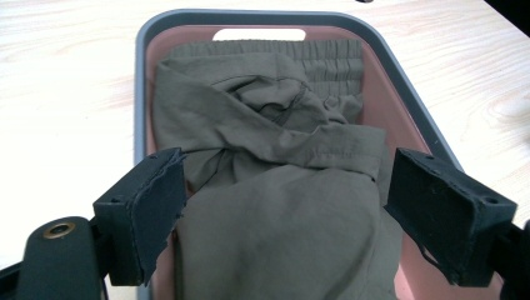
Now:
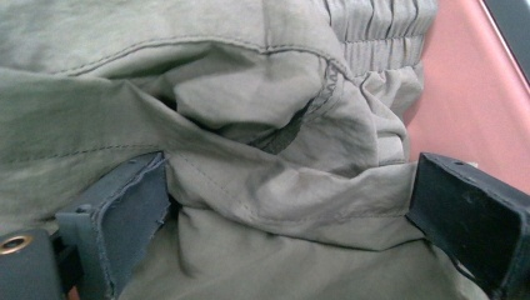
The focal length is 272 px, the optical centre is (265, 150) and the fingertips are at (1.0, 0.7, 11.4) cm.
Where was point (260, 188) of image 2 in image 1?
[274, 141]
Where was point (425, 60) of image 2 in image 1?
[363, 94]
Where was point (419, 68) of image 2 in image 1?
[359, 97]
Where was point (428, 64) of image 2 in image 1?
[364, 96]
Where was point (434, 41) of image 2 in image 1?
[366, 87]
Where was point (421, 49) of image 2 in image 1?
[358, 88]
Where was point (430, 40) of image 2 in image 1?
[364, 86]
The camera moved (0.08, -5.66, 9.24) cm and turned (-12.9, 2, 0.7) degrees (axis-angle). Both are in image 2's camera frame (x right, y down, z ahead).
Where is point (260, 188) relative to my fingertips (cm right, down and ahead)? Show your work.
Match in image 1: (274, 141)
Lens distortion: small
Corrected for the turn = (274, 141) rotated by (12.9, -2, -0.7) degrees = (264, 78)
Shift in y = 78 − 188 = -110 px
Pixels from centre = 78 − 150 = -72 px
Depth = (focal length × move down − pixels from centre × move ahead) / shift = (272 × (-5.66) − (-72) × 9.24) / (-110) = (-1539.52 − (-665.28)) / (-110) = -874.24 / (-110) = 7.9 cm
Right of the camera = (x − centre x) × depth / focal length = (260 − 265) × 7.9 / 272 = -0.1 cm
Down from the camera = (y − centre y) × depth / focal length = (188 − 150) × 7.9 / 272 = 1.1 cm
From the fingertips = (right, down, depth) − fingertips = (-0.1, 1.1, 7.9) − (1.0, 0.7, 11.4) = (-1.1, 0.4, -3.5) cm
Between the fingers? maybe
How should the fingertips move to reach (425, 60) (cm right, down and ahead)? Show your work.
Match in image 1: (363, 94)
Lens distortion: small
Corrected for the turn = (363, 94) rotated by (12.9, -2, -0.7) degrees = (358, 26)
Shift in x = 358 − 425 = -67 px
Pixels from centre = 358 − 265 = 93 px
Depth = (focal length × move right − pixels from centre × move ahead) / shift = (272 × 0.08 − 93 × 9.24) / (-67) = (21.76 − 859.32) / (-67) = -837.56 / (-67) = 12.5 cm
Right of the camera = (x − centre x) × depth / focal length = (425 − 265) × 12.5 / 272 = 7.4 cm
Down from the camera = (y − centre y) × depth / focal length = (60 − 150) × 12.5 / 272 = -4.1 cm
From the fingertips = (right, down, depth) − fingertips = (7.4, -4.1, 12.5) − (1.0, 0.7, 11.4) = (6.4, -4.8, 1.1) cm
Between the fingers? no
